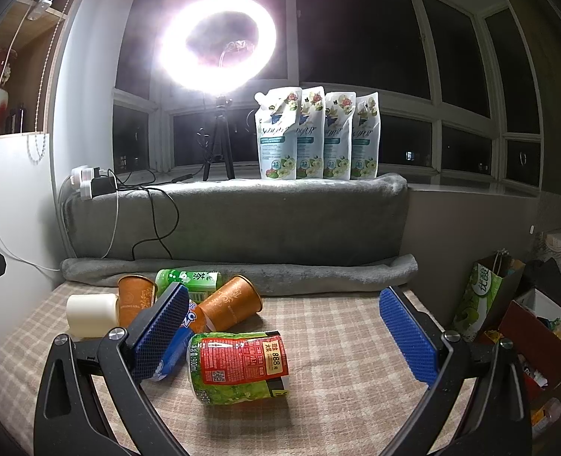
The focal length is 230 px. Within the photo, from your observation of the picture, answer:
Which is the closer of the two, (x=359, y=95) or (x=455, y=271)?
(x=455, y=271)

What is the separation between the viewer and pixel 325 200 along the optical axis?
41.6cm

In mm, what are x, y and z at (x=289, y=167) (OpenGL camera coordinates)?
(20, 136, -509)

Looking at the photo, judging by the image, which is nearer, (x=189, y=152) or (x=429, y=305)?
(x=429, y=305)

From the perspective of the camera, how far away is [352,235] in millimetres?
438

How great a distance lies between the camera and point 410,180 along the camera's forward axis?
1173mm

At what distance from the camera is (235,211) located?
1.370 feet

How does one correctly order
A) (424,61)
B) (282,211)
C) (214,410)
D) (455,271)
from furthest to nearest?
(424,61) > (455,271) > (282,211) > (214,410)

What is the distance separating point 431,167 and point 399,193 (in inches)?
43.01

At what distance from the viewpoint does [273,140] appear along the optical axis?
0.50m

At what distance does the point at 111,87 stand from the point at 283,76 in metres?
0.84

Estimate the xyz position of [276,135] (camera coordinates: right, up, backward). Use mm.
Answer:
(-10, 210, -492)

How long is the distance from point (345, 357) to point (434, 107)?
1.47m

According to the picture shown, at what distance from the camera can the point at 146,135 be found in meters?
1.00

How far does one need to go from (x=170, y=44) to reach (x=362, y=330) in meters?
0.71

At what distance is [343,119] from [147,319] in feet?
1.79

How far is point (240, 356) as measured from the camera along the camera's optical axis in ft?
0.64

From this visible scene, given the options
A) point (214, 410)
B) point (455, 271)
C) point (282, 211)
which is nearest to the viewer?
point (214, 410)

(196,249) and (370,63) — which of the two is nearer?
(196,249)

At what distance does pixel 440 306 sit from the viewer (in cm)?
52.0

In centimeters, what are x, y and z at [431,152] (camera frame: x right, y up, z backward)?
(94.5, 46.4, -115.9)

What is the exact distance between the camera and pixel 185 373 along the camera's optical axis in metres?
0.24

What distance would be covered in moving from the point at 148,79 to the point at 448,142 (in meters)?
1.82
